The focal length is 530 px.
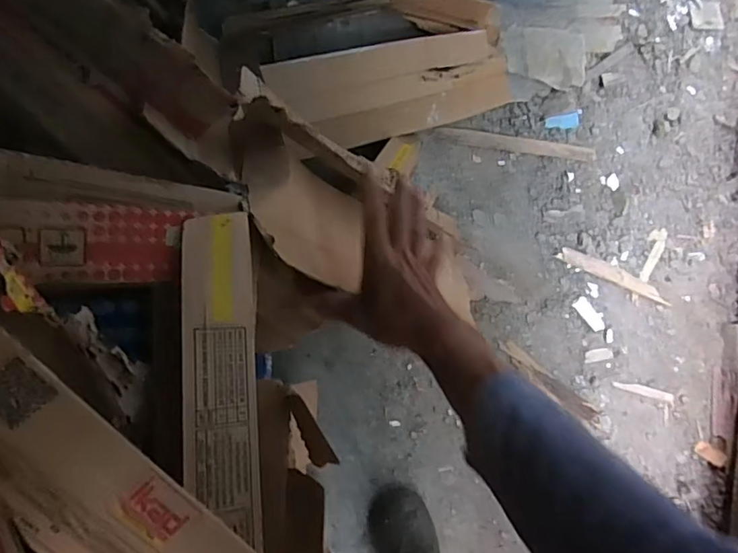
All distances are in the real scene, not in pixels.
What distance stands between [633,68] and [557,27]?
17.3cm

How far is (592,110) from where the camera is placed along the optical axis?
3.345 ft

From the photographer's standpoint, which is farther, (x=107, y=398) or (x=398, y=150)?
(x=398, y=150)

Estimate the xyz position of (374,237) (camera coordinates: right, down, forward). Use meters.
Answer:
(0.005, -0.036, 0.490)

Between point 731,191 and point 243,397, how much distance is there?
3.406ft

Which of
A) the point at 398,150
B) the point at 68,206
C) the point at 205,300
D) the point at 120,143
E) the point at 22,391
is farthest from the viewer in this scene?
the point at 398,150

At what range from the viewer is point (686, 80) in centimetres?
102.8

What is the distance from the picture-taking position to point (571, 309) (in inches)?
39.12

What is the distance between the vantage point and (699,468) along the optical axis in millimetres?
988

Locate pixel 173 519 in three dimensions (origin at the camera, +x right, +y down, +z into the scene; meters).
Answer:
(-0.127, 0.159, 0.345)

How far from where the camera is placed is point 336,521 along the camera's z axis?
0.908 meters

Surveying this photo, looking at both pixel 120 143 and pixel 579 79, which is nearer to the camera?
pixel 120 143

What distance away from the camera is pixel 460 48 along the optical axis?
0.934 meters

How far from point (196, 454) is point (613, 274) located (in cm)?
85.9

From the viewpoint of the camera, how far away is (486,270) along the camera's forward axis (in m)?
0.984

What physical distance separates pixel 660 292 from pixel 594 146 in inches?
12.03

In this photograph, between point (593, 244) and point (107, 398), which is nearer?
point (107, 398)

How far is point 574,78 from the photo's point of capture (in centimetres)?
100.3

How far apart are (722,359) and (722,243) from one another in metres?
0.225

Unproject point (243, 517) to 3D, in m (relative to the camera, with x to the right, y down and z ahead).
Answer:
(-0.097, 0.186, 0.408)

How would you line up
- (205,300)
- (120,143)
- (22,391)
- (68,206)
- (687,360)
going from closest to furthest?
(22,391) < (68,206) < (205,300) < (120,143) < (687,360)

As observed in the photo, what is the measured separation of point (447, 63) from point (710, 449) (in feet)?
2.824

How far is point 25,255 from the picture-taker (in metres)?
0.366
